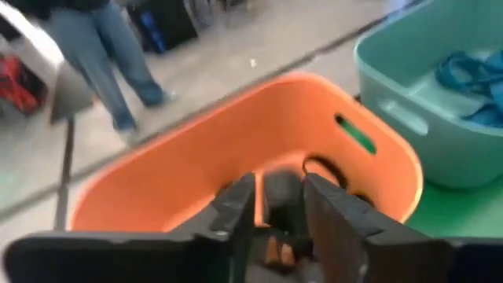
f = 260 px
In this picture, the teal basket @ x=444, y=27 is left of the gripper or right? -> right
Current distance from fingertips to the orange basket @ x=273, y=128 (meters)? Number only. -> 0.209
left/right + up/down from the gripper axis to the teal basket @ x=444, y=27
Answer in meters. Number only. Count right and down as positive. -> [0.242, -0.087]
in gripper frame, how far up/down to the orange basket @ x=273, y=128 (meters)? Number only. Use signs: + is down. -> 0.034
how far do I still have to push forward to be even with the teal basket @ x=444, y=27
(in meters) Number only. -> 0.271
